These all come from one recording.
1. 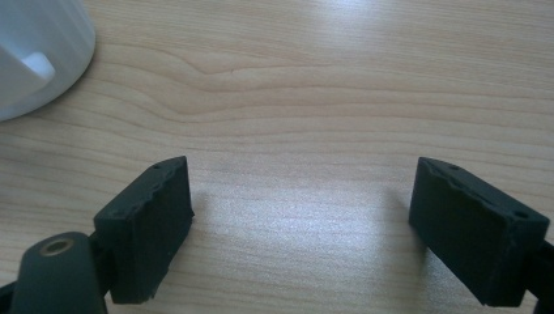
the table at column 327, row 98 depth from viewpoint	13 centimeters.
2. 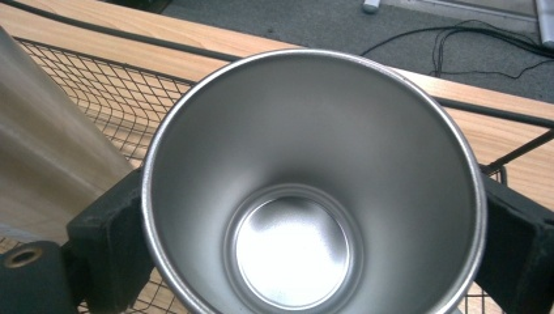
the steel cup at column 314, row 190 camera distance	12 centimeters.
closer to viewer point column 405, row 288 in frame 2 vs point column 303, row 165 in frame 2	Point column 405, row 288 in frame 2.
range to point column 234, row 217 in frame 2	11 centimeters.
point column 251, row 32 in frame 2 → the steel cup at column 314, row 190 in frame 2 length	133 centimeters.
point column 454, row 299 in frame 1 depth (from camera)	9 centimeters.
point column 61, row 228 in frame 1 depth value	10 centimeters.
